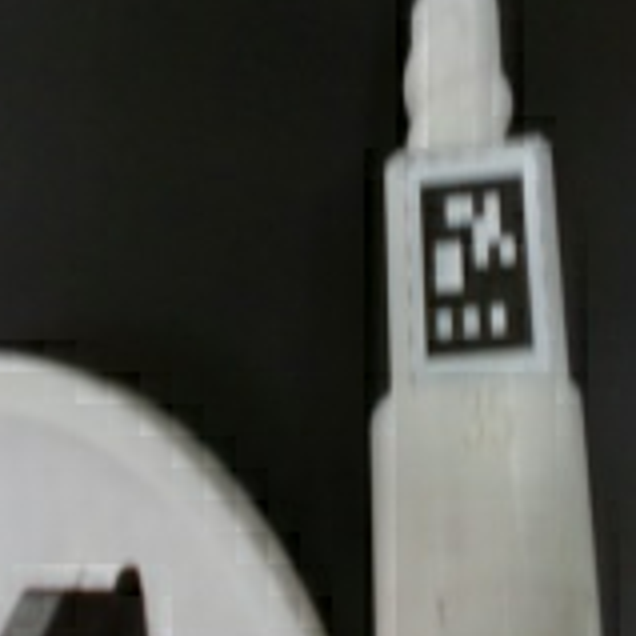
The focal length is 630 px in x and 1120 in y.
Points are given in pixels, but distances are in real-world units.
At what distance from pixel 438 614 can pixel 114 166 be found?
102 millimetres

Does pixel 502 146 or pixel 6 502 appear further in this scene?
pixel 6 502

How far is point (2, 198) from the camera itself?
164mm

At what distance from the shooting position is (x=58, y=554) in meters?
0.15

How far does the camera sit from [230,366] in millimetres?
154

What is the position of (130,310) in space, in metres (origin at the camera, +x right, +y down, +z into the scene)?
(-0.045, -0.001, 0.158)

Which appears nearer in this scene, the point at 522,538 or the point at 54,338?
the point at 522,538

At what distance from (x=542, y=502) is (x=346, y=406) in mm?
56

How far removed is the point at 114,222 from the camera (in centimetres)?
16.0

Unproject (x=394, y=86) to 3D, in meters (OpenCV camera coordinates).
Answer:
(0.019, -0.032, 0.153)

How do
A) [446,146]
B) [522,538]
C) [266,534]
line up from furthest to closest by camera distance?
1. [266,534]
2. [446,146]
3. [522,538]

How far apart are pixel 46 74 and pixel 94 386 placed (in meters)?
0.05

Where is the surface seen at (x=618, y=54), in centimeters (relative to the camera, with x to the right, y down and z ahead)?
(7.2, -3.6, 14.6)

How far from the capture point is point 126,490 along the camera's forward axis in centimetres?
15.1

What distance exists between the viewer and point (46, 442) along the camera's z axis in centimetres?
15.4

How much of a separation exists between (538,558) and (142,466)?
0.08 meters

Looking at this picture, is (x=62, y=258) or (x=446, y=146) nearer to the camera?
(x=446, y=146)

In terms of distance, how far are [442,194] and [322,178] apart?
44mm

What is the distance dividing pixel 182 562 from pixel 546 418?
0.277ft

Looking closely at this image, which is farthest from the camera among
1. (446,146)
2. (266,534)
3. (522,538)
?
(266,534)

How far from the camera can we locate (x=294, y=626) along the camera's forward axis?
0.13 meters

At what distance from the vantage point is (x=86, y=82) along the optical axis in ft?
0.54

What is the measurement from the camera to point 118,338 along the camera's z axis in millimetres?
158
